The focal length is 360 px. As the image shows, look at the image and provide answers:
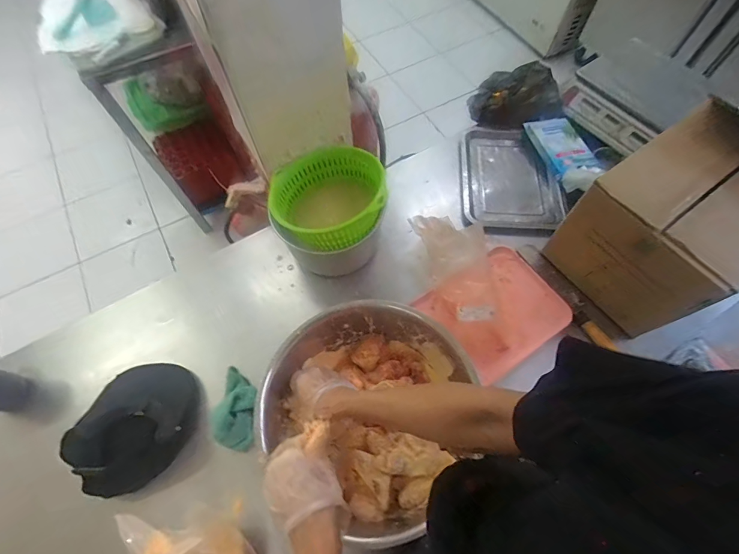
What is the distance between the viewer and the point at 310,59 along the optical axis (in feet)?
1.92

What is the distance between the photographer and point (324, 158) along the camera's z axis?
0.74 metres

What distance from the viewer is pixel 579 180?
80.7cm

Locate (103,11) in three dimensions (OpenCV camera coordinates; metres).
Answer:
(-0.821, -0.819, 1.122)

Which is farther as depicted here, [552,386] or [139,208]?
[139,208]

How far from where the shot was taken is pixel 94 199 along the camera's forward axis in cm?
196.1

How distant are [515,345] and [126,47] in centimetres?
138.6

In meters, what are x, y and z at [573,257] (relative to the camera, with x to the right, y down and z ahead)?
(0.412, -0.039, 0.734)

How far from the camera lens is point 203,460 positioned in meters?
0.73

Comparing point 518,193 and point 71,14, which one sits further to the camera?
point 71,14

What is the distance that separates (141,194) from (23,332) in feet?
2.76

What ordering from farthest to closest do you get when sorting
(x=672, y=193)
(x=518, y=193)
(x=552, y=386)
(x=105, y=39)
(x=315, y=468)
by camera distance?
1. (x=105, y=39)
2. (x=518, y=193)
3. (x=672, y=193)
4. (x=315, y=468)
5. (x=552, y=386)

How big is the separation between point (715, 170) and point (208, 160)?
168.6 cm

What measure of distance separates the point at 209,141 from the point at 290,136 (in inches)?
45.31

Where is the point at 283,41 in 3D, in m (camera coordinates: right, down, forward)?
(-0.130, -0.355, 0.548)

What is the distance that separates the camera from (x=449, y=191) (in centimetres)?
92.4

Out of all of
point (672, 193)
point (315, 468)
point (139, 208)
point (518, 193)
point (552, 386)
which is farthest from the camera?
point (139, 208)

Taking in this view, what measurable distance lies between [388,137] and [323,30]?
179.7 centimetres

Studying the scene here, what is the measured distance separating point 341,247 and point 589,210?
0.45m

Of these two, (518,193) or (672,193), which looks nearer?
(672,193)

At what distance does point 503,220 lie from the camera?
2.843ft

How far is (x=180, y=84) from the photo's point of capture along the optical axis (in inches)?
60.92

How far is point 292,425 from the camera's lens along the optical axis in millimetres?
641
